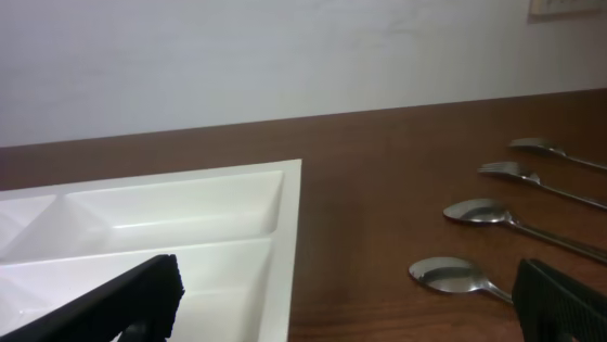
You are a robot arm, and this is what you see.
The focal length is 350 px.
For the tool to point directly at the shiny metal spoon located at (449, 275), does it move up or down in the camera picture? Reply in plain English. Move the hand down.
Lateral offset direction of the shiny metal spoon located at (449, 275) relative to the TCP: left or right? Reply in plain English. right
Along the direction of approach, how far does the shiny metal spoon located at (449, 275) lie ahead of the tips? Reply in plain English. 160 mm ahead.
